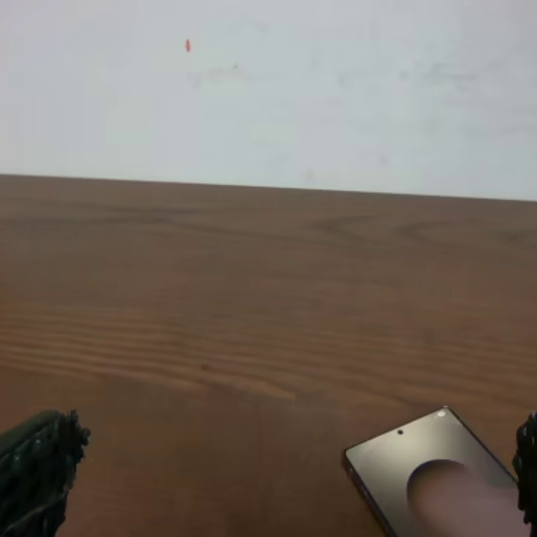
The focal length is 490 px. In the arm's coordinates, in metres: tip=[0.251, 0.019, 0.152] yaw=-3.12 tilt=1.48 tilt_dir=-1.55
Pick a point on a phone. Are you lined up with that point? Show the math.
Phone: pixel (437, 487)
Spot straight below the gripper: below the image
Offset right in the image ≈ 0.075 m
Offset up in the image ≈ 0.094 m
Image right, in the arm's axes = (cos(yaw), sin(yaw)) = (cos(-3.12), sin(-3.12)) = (-1.000, -0.022)
Image up, in the arm's axes = (-sin(yaw), cos(yaw)) = (0.022, -1.000)
Move = offset right × image right + offset up × image up = 0.075 × (-1.000, -0.022) + 0.094 × (0.022, -1.000) = (-0.073, -0.096) m
New position = tip + move = (0.251, 0.019) + (-0.073, -0.096) = (0.178, -0.077) m
Distance to move = √((-0.073)² + (-0.096)²) = 0.121 m
Lined up (within 0.02 m)? 0.121 ≥ 0.02, so no
